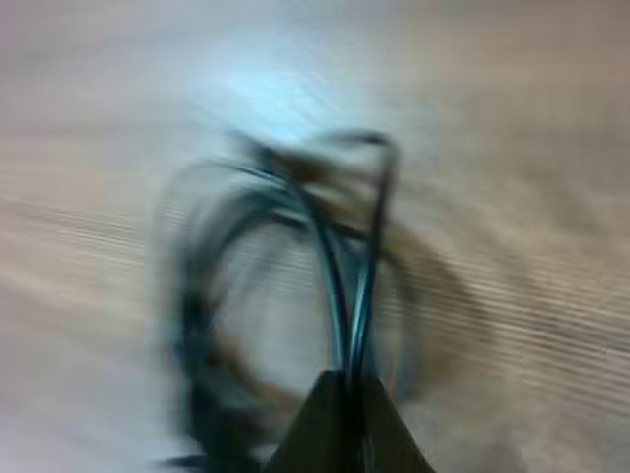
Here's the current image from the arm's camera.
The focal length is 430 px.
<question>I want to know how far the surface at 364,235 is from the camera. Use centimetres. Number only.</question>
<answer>16</answer>
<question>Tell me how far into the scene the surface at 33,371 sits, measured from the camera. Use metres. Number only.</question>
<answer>0.27</answer>
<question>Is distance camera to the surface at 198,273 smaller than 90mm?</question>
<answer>No</answer>
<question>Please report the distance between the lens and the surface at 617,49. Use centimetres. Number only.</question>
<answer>11</answer>
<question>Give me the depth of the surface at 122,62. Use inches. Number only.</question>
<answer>9</answer>
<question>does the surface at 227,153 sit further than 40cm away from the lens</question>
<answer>No</answer>
